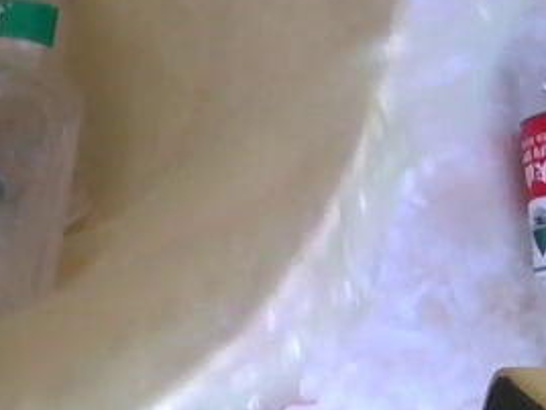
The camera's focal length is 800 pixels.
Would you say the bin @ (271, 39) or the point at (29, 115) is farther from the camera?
the point at (29, 115)

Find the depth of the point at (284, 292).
about 148 mm

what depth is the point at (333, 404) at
about 468 mm

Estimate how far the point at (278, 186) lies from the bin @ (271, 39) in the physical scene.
about 71 mm

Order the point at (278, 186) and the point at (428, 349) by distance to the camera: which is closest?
the point at (278, 186)

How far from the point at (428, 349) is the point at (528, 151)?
about 132 mm

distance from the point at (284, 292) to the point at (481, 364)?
about 383 mm

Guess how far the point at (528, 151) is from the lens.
about 514 mm

